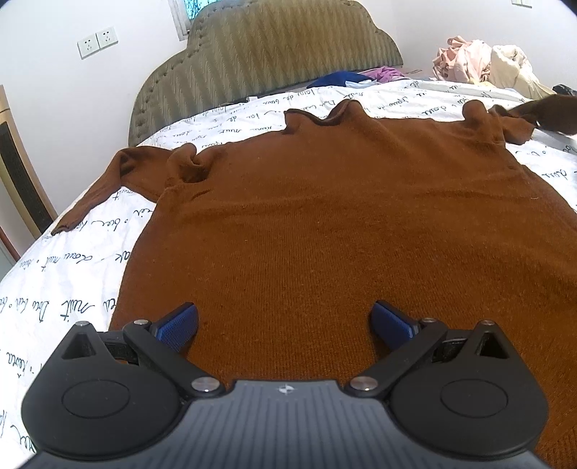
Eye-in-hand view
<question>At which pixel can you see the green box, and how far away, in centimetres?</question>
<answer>I can't answer that: there isn't a green box in the photo.</answer>
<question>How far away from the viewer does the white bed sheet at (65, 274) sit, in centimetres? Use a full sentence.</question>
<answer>The distance between the camera and the white bed sheet at (65, 274) comes out to 22.7 cm.</answer>
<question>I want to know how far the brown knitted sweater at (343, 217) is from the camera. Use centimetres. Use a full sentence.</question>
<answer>Seen from the camera, the brown knitted sweater at (343, 217) lies at a depth of 20.8 cm.</answer>
